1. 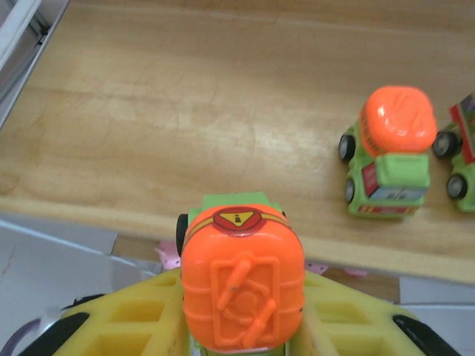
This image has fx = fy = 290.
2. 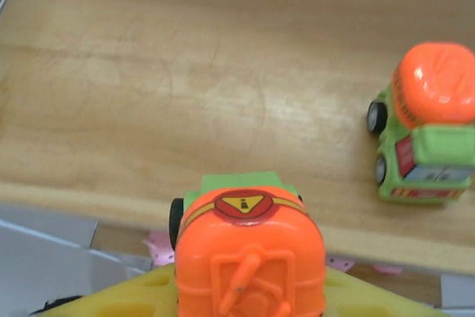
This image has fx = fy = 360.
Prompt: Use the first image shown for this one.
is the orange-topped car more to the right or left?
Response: right

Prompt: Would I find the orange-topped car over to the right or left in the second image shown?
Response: right

